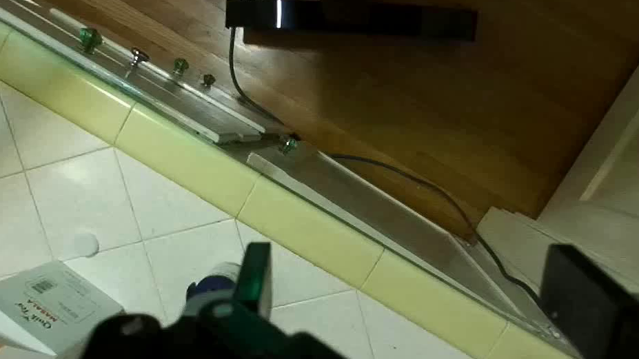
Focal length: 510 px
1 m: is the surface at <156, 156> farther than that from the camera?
No
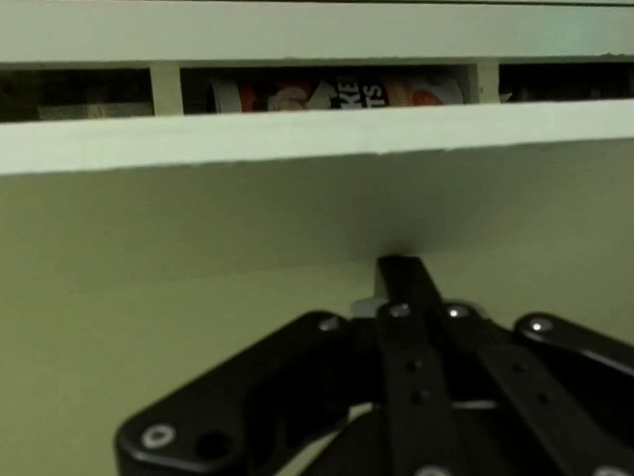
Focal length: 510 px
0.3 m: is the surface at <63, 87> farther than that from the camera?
Yes
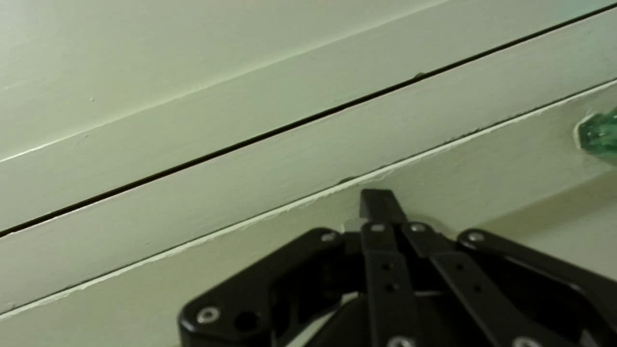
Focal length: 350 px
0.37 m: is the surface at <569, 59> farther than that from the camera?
No
